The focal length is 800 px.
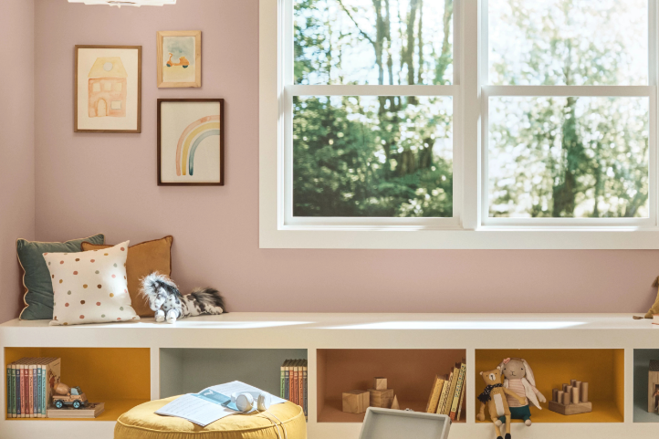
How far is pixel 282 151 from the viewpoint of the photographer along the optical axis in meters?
4.16

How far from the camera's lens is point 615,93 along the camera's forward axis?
403cm

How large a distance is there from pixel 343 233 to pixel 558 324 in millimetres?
1146

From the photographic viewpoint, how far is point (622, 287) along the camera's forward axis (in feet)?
13.1

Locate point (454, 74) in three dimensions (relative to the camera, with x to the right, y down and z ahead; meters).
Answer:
(0.65, -0.75, 4.11)

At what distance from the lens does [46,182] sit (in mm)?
4192

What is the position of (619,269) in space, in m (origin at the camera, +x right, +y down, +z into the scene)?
(1.47, 0.26, 3.99)

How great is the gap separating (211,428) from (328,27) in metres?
2.21

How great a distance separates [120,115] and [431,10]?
1691mm

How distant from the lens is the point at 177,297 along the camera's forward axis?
3.90 m

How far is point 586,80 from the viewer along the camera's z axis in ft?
13.4

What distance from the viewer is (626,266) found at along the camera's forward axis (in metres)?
3.98

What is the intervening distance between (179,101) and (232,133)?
31 centimetres

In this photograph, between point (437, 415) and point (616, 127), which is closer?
point (437, 415)

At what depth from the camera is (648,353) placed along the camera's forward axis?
3.97 metres

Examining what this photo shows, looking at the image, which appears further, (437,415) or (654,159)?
(654,159)

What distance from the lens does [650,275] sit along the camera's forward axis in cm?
398

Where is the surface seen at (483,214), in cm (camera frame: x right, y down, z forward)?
(80, -2, 413)

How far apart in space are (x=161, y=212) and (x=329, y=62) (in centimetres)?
116

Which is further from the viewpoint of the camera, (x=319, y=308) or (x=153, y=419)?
(x=319, y=308)

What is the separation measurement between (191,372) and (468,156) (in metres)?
1.79
